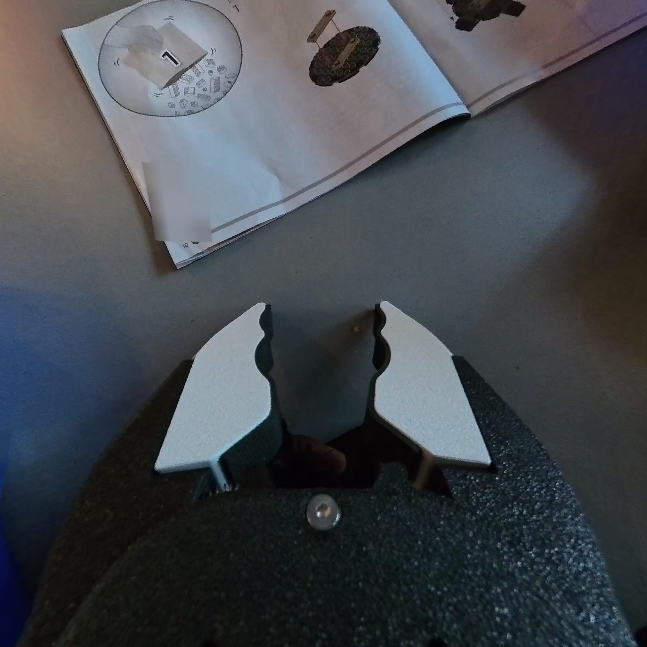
[request] What's farther from the viewpoint: the spot at pixel <567, 516> or the spot at pixel <99, 390>?
[reply] The spot at pixel <99, 390>.
[request] Quick one: depth of the spot at pixel <347, 346>?
[reply] 14.2 centimeters.
[request] Would you say the spot at pixel <543, 319> or the spot at pixel <513, 41> is farther from the camera?
[reply] The spot at pixel <513, 41>.
